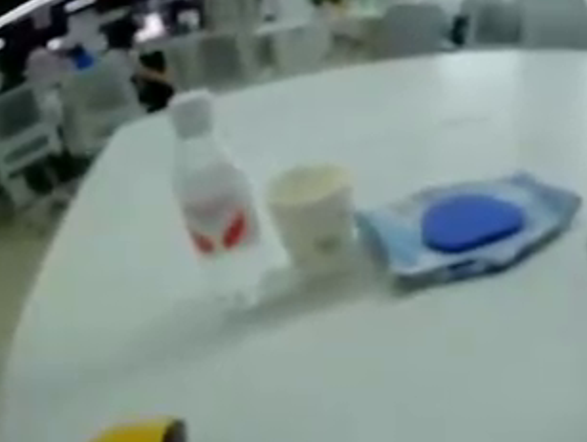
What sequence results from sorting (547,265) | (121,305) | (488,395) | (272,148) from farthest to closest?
(272,148), (121,305), (547,265), (488,395)

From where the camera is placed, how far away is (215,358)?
0.978 ft

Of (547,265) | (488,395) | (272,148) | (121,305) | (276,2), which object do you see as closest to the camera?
(488,395)

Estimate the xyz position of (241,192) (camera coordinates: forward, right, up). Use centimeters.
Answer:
(29.8, -3.8, 2.1)

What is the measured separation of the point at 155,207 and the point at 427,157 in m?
0.38

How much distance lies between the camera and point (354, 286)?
13.23 inches

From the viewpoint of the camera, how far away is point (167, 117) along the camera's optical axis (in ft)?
3.24

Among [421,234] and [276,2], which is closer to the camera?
[421,234]

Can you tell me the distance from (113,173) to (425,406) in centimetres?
68.9

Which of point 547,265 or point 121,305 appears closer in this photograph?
point 547,265

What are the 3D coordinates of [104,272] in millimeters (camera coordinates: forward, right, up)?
(436, -225, -53)

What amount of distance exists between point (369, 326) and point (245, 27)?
8.436ft

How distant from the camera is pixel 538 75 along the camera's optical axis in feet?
2.88

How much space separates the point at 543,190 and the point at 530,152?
16.4 centimetres

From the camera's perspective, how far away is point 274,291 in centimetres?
35.1

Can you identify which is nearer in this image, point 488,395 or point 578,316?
point 488,395

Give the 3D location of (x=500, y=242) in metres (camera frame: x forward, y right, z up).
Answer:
(0.334, 0.186, -0.017)

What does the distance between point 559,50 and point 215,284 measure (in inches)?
62.20

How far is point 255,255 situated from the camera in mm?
332

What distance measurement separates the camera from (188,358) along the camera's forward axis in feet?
0.99

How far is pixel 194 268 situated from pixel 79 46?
10.391 ft

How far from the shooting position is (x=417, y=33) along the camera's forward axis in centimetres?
157.9

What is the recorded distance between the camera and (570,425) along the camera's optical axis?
0.589 ft
